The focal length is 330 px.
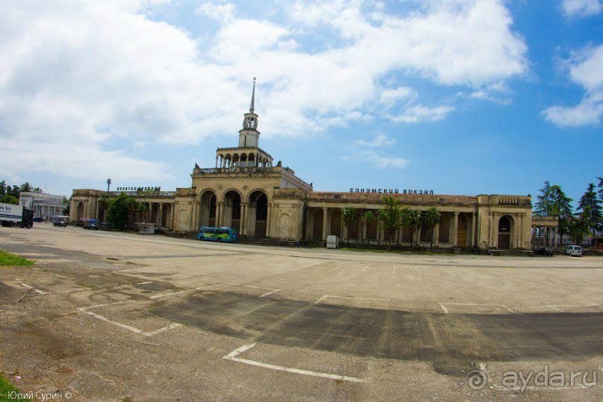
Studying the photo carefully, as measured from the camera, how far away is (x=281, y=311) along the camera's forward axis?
377 inches

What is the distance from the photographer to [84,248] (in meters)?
23.8

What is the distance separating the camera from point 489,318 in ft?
31.5

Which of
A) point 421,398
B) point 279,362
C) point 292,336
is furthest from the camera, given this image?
point 292,336

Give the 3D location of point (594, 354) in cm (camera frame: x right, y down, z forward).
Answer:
(607, 318, 680)

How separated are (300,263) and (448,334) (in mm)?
17632

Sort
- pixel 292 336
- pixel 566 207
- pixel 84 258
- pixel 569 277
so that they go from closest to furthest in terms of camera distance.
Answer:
pixel 292 336, pixel 84 258, pixel 569 277, pixel 566 207

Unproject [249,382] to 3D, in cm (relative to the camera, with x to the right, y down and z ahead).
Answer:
(-82, 287, 518)

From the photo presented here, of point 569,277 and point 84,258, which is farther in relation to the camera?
point 569,277

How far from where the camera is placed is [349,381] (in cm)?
532

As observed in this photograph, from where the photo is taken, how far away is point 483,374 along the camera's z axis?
574 cm

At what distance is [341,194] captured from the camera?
53.5m

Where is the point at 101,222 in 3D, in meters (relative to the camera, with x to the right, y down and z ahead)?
(-47.57, 5.06, 78.00)

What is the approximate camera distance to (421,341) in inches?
291

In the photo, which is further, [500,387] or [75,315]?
[75,315]

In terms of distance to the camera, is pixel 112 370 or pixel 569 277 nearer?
pixel 112 370

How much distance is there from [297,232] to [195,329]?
147ft

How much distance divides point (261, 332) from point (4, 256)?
13.8 meters

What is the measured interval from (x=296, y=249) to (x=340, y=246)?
10.9 m

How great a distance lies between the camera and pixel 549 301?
12.4 meters

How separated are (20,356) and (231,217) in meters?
56.0

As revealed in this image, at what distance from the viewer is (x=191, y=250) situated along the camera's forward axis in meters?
30.9

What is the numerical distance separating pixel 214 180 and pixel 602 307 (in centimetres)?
5577
